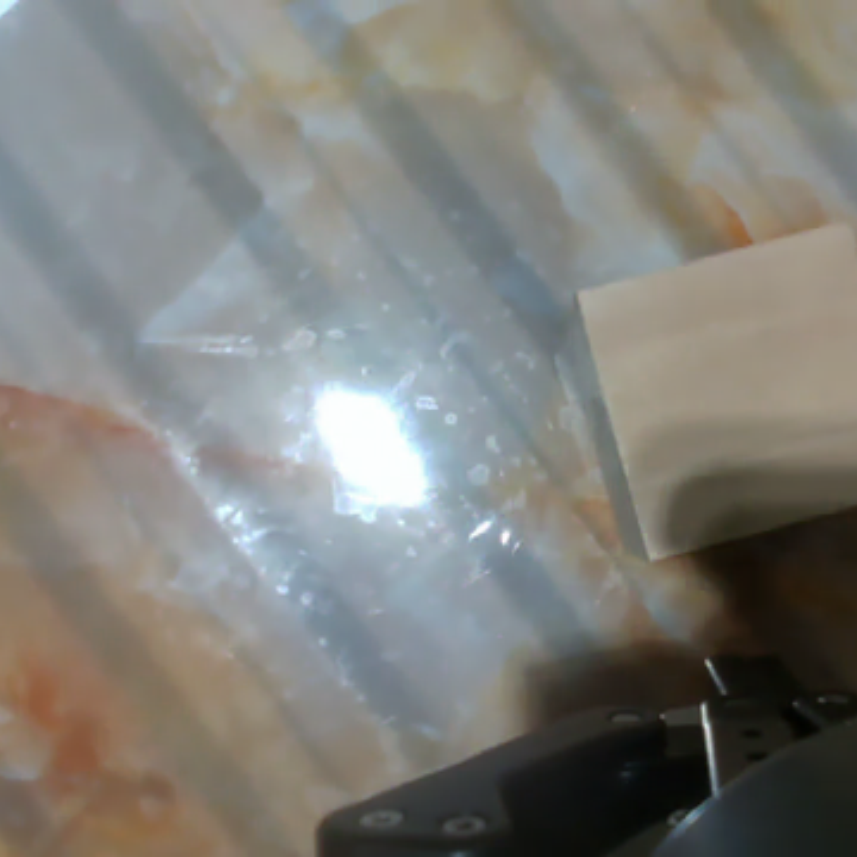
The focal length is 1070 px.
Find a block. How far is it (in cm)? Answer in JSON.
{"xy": [734, 336], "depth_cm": 22.5}
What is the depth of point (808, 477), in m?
0.23
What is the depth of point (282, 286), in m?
0.28
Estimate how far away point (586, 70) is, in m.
0.28
